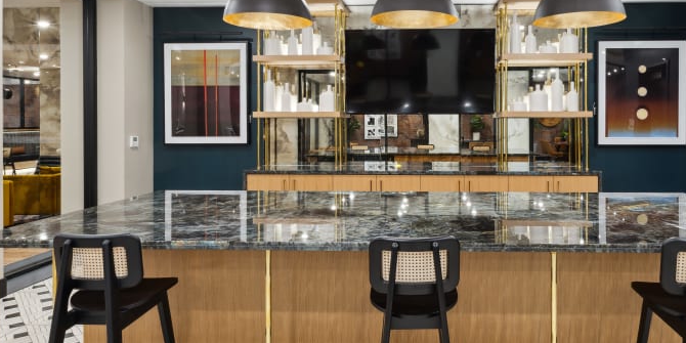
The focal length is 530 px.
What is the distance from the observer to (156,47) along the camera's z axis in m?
6.34

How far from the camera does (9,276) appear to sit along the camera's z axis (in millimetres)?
4846

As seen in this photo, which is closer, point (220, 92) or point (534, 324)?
point (534, 324)

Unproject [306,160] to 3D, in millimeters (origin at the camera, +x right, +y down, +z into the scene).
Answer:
(-398, -135, 6141)

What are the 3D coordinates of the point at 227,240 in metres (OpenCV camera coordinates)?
(-0.42, 0.25, 2.04)

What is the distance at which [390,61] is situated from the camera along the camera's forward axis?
580cm

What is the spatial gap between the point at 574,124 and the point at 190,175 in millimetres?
4439

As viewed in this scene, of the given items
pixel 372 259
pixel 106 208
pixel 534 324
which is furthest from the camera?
pixel 106 208

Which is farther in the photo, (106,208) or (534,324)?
(106,208)

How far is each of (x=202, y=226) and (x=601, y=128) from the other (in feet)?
15.9

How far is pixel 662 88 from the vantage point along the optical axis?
17.8 feet

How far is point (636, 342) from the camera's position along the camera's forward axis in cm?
231

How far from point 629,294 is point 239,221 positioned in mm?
1827

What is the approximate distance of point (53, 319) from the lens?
2069 millimetres

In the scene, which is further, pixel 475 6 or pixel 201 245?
pixel 475 6

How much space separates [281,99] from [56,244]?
351 cm

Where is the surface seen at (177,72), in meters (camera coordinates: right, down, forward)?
(-1.89, -1.16, 6.33)

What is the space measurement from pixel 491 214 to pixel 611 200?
0.89m

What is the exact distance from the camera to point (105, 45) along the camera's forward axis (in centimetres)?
585

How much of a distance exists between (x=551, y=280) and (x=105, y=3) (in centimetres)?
543

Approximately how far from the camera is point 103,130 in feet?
19.5

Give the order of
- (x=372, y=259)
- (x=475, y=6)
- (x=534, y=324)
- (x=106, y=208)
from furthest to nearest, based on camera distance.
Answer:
1. (x=475, y=6)
2. (x=106, y=208)
3. (x=534, y=324)
4. (x=372, y=259)

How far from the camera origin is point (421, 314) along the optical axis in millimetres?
1928
